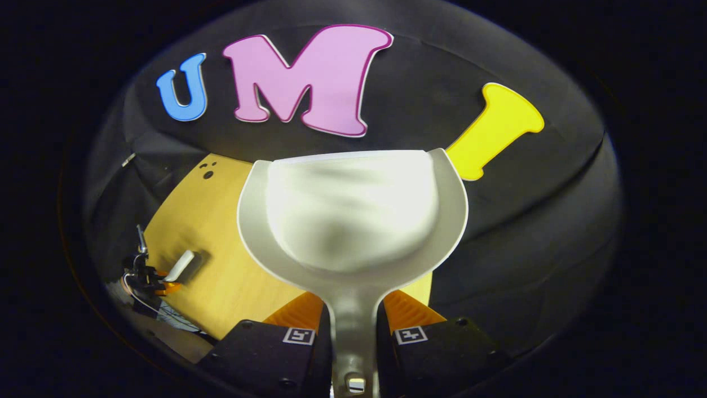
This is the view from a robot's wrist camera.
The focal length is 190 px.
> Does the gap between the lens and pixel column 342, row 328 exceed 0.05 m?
yes
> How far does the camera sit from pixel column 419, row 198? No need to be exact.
0.17 m
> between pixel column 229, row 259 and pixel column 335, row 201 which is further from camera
pixel column 229, row 259
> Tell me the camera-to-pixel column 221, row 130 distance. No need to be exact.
0.44 m
